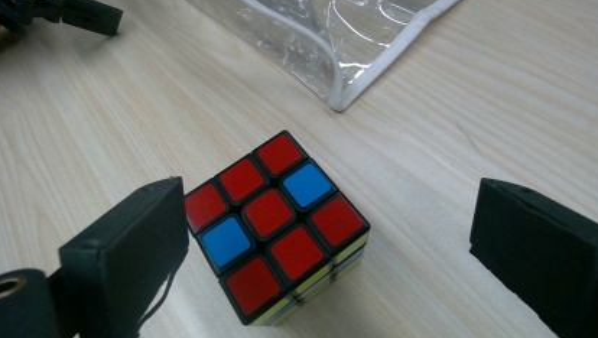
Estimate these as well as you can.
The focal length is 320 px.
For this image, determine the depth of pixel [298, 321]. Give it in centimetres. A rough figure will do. Roughly 15 cm from the viewpoint.
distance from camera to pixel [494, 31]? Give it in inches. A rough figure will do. Estimated at 9 in.
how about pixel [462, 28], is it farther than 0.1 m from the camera yes
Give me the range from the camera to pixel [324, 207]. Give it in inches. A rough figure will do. Somewhere near 5 in.
